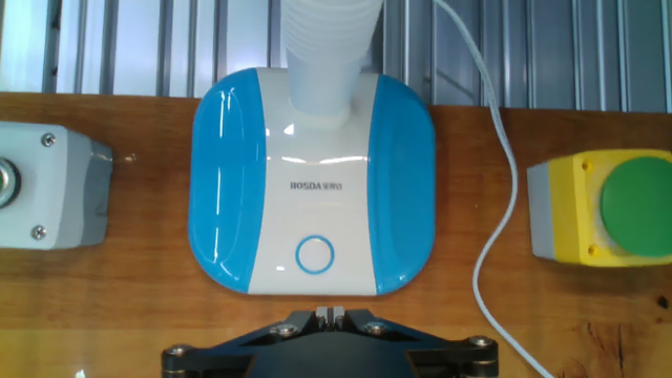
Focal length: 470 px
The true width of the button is 25 millimetres.
